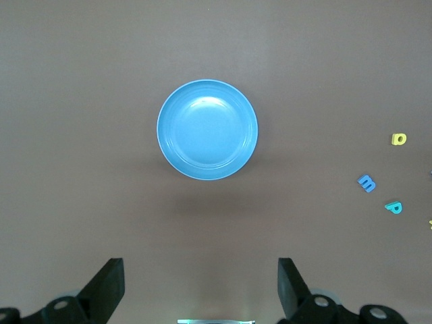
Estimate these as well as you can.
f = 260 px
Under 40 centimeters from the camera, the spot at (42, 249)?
No.
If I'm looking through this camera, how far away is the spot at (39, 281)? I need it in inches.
24 inches.
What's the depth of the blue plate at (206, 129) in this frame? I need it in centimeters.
53 centimeters.
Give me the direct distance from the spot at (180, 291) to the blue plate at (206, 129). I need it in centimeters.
39 centimeters.
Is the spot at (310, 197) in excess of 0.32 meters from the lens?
Yes.
